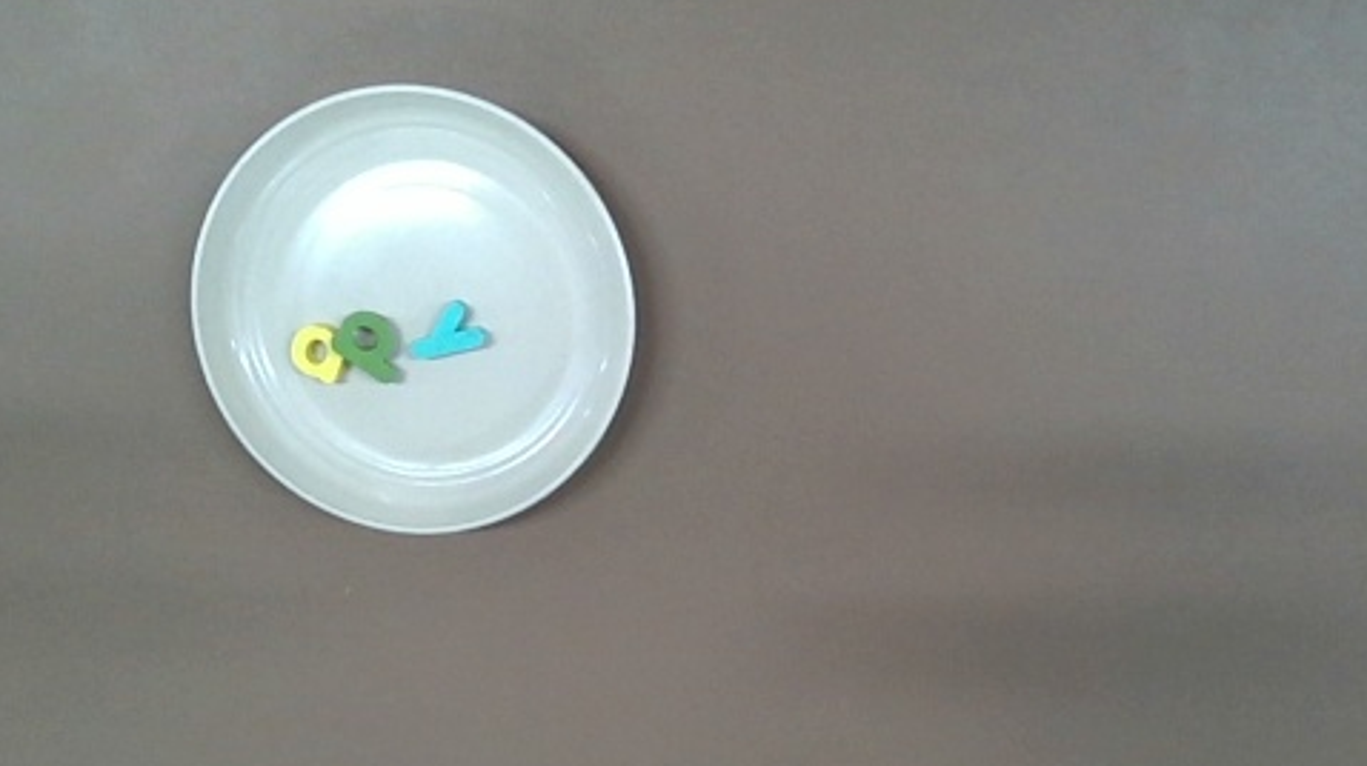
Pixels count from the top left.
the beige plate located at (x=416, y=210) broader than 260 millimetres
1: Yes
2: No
2
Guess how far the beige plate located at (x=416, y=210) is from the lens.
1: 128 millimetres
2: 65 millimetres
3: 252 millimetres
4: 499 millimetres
4
